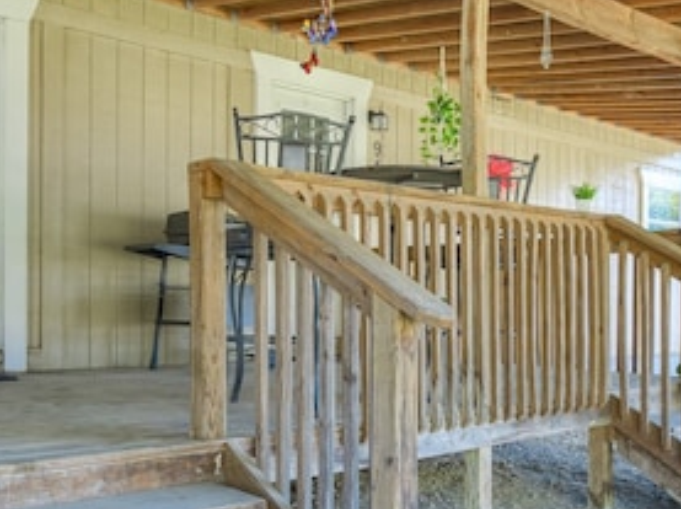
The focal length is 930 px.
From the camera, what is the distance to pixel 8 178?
4.92 m

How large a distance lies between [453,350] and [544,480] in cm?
210

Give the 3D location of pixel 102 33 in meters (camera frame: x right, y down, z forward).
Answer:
(-1.39, -1.27, 5.50)

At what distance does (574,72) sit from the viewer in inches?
304

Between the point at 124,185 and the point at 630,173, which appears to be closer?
the point at 124,185

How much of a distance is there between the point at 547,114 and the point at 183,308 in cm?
485

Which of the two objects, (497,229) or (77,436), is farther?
(497,229)

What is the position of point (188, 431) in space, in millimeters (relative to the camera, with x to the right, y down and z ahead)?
(-491, 570, 2930)

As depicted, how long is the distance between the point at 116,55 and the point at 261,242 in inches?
130

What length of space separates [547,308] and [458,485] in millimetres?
1340

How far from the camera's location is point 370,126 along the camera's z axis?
282 inches

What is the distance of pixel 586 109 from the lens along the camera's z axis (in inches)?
371

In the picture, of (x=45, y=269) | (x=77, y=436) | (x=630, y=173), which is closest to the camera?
(x=77, y=436)

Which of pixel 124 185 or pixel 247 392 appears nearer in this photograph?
pixel 247 392

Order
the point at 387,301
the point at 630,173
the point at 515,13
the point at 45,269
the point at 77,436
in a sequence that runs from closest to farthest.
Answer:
1. the point at 387,301
2. the point at 77,436
3. the point at 45,269
4. the point at 515,13
5. the point at 630,173

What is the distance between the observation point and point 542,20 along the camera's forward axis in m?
6.34

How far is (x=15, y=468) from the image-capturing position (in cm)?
231

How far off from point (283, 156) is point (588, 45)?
2743 mm

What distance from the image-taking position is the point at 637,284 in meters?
4.21

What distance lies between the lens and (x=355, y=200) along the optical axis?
3090mm

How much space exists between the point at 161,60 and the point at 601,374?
324 centimetres

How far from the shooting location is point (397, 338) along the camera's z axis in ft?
7.11

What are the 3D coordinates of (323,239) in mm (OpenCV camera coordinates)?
(-47, -32, 2369)
